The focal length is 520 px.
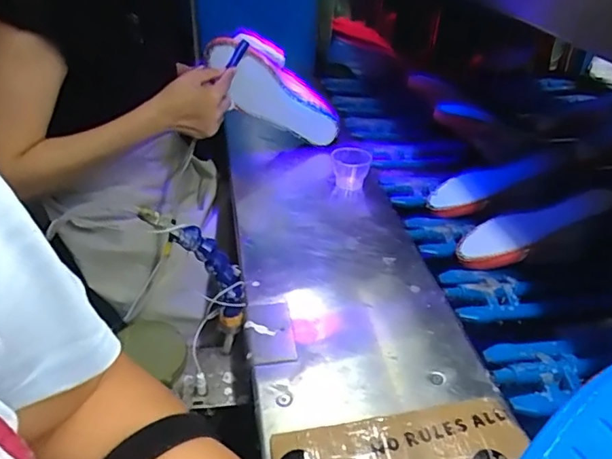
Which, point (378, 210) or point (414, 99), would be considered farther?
point (414, 99)

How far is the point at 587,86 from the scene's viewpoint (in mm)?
1398

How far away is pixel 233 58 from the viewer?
0.805 metres

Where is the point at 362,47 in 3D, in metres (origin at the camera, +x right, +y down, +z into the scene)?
(0.158, -0.507, 1.434)

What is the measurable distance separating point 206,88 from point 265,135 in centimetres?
24.5

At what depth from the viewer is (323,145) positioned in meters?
0.915

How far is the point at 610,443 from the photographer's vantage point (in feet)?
0.782

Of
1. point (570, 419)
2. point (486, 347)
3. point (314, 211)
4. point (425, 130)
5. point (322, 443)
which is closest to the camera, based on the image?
point (570, 419)

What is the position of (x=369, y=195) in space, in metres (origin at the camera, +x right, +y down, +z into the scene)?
(0.103, -0.056, 0.838)

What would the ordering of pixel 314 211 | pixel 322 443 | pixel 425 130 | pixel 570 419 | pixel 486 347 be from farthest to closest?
pixel 425 130 → pixel 314 211 → pixel 486 347 → pixel 322 443 → pixel 570 419

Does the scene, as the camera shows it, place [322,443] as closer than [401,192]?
Yes

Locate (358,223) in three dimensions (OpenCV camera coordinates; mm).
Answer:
(78, -9, 759)

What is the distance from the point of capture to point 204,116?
0.724 metres

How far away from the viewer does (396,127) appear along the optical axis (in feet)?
3.811

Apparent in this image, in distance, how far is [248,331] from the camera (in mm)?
559

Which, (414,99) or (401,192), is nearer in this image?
(401,192)

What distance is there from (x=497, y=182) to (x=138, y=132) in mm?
555

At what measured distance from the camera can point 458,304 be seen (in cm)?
67.5

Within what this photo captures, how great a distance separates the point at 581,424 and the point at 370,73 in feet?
4.083

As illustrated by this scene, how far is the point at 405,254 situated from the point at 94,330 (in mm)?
495

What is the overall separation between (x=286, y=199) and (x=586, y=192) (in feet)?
1.478

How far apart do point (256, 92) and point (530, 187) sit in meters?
0.469

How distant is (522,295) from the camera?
0.696m
